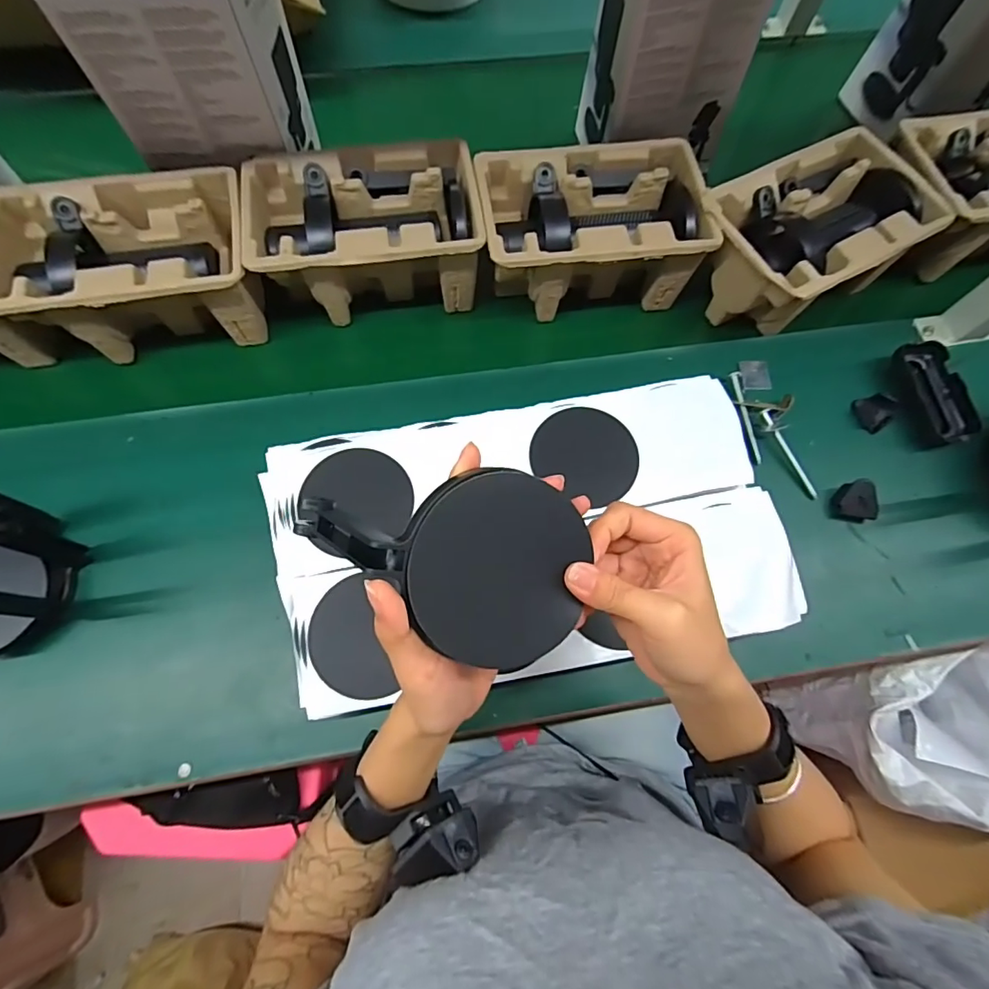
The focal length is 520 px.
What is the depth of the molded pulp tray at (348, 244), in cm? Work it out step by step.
Edge pixels: (241, 233), (485, 233)
Real size ~ 25.6 cm
Apparent size = 485 - 241 = 244 px
Depth = focal length * real size / apparent size = 520 * 25.6 / 244 = 54.6 cm
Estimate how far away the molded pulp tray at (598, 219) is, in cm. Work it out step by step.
Edge pixels: (485, 230), (721, 230)
Real size ~ 25.1 cm
Apparent size = 721 - 485 = 236 px
Depth = focal length * real size / apparent size = 520 * 25.1 / 236 = 55.3 cm
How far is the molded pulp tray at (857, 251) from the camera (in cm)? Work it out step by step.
Edge pixels: (707, 319), (943, 198)
Real size ~ 28.3 cm
Apparent size = sqrt((943 - 707)**2 + (319 - 198)**2) = 265 px
Depth = focal length * real size / apparent size = 520 * 28.3 / 265 = 55.5 cm
